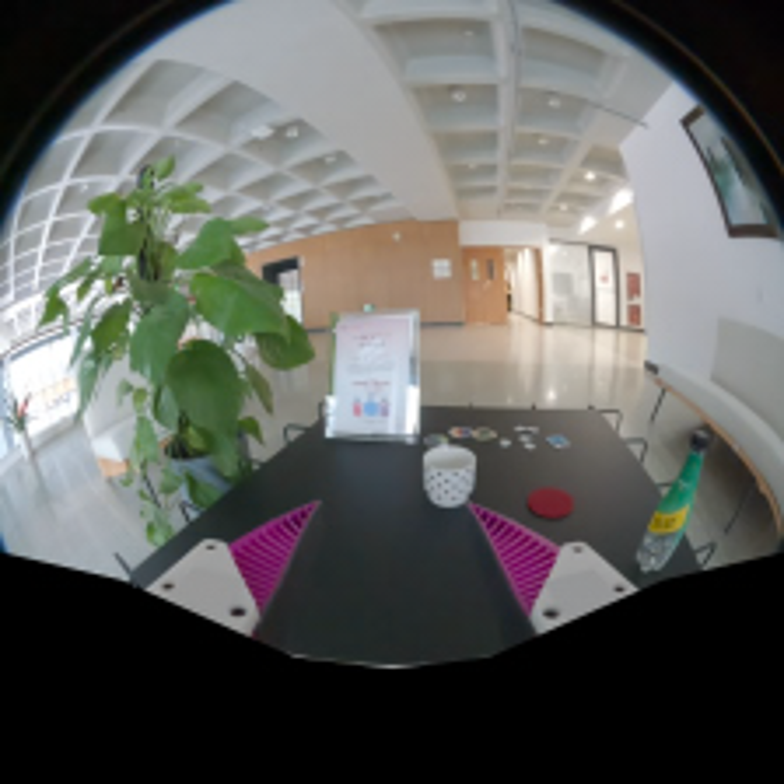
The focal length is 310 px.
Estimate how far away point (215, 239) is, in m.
0.527
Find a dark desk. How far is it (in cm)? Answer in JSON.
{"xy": [369, 579], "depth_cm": 35.0}
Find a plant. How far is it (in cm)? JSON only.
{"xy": [176, 334], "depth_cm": 43.8}
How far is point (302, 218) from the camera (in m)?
6.109
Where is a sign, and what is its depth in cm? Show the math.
Location: (376, 372)
Edge pixels: (334, 378), (418, 378)
Size in pixels = 418 - 334 = 84 px
Real size ≈ 22.1 cm
Depth = focal length * real size / size in pixels = 310 * 22.1 / 84 = 81.6 cm
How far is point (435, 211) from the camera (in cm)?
575.8
